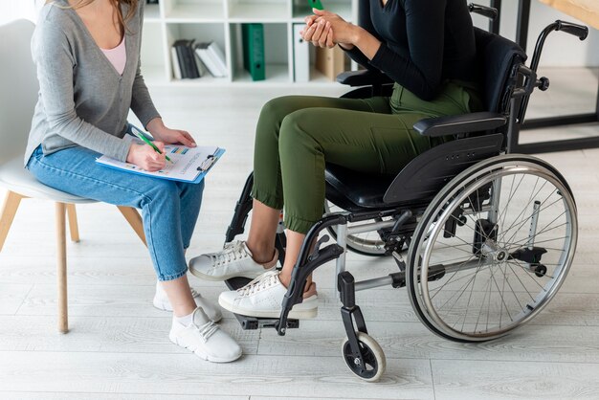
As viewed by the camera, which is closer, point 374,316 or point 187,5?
point 374,316

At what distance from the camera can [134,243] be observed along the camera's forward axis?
7.50ft

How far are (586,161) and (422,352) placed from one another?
145 cm

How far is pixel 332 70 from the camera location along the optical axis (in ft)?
12.3

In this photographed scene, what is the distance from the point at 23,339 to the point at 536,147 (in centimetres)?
207

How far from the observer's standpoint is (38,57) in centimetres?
157

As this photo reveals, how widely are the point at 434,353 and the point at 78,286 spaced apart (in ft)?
3.34

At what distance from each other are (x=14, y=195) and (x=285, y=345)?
2.64 feet

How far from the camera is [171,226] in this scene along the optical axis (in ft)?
5.48

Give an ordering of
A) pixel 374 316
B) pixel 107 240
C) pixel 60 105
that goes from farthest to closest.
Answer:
pixel 107 240
pixel 374 316
pixel 60 105

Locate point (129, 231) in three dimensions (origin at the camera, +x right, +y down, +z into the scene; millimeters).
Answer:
(-558, 102, 2361)

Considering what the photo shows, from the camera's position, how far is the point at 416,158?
155cm

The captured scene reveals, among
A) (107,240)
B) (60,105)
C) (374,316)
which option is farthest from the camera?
(107,240)

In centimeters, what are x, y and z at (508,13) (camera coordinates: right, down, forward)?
(113, -101, 388)

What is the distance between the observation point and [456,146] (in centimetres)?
157

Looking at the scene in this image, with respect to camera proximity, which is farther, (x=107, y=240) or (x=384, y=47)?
(x=107, y=240)

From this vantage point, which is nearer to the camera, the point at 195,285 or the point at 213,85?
the point at 195,285

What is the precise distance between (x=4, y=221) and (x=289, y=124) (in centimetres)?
84

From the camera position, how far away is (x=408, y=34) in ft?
5.33

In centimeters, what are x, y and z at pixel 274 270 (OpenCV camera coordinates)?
(-6, 17, 179)

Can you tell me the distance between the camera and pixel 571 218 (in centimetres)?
171

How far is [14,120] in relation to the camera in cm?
188

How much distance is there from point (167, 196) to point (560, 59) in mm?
2977
